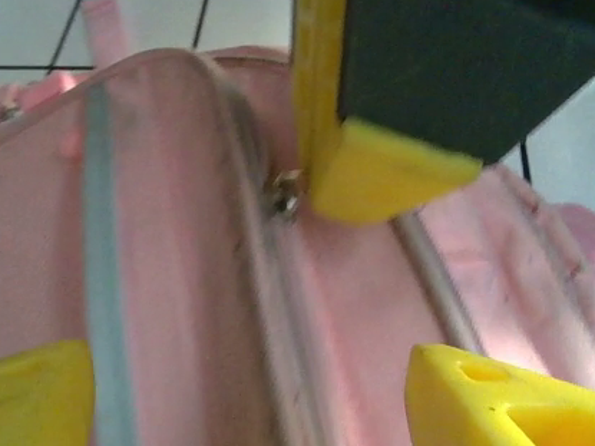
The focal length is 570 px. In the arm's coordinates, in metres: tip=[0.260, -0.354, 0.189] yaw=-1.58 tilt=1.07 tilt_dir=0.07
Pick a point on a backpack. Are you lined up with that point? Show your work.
Backpack: at (172, 293)
Spot straight below the gripper: (272, 419)
Offset right in the picture ~ -0.027 m
Offset up in the picture ~ 0.035 m
Picture right, in the arm's axes = (cos(yaw), sin(yaw)) = (cos(-1.58), sin(-1.58)) = (-0.009, -1.000)
Picture up, in the arm's axes = (-sin(yaw), cos(yaw)) = (1.000, -0.009)
Move = offset right * picture right + offset up * picture up = -0.027 * (-0.009, -1.000) + 0.035 * (1.000, -0.009) = (0.035, 0.027) m
Goal = tip + move = (0.260, -0.354) + (0.035, 0.027) = (0.295, -0.327) m
Length of the move = sqrt(0.035**2 + 0.027**2) = 0.044 m
Lined up (within 0.02 m)? 0.044 >= 0.02, so no
